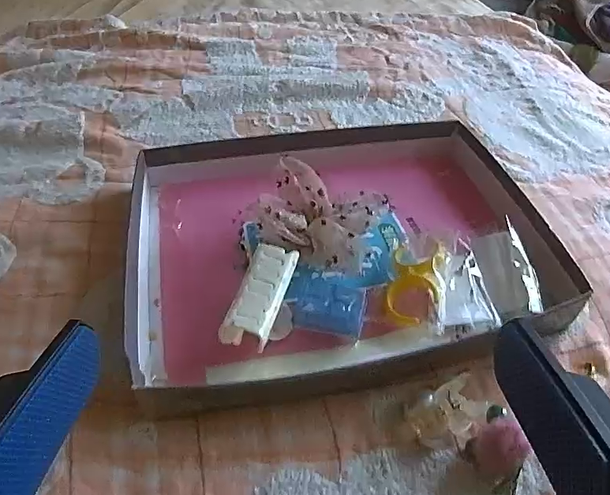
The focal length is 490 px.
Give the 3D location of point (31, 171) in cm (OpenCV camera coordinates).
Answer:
(-26.6, -6.8, 41.5)

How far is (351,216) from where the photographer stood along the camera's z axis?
1.185ft

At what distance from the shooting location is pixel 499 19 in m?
0.721

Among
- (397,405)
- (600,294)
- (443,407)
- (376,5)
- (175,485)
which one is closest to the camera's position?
(175,485)

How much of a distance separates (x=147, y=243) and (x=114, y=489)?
187mm

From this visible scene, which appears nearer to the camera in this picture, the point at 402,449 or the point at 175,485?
the point at 175,485

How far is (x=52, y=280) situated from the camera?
33.0 cm

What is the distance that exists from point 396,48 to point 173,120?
0.356 metres

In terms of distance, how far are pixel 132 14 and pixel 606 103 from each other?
76.7 cm

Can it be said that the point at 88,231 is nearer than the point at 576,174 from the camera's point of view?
Yes

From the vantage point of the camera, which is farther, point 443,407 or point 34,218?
point 34,218

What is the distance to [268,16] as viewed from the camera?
69.0cm

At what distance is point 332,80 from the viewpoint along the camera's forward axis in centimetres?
57.1

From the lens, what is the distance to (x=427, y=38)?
69.4 centimetres

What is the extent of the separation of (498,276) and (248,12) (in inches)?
22.39

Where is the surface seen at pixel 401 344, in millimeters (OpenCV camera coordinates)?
(63, 65, 313)

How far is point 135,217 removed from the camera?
341 mm

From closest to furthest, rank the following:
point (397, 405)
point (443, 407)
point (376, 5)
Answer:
point (443, 407), point (397, 405), point (376, 5)

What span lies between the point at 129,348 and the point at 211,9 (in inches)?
26.62

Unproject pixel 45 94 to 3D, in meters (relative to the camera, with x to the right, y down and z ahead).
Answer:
(-0.318, -0.180, 0.512)

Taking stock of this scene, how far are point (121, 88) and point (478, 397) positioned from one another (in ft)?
1.603

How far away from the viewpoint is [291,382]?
26.0 cm

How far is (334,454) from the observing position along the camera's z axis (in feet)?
0.867
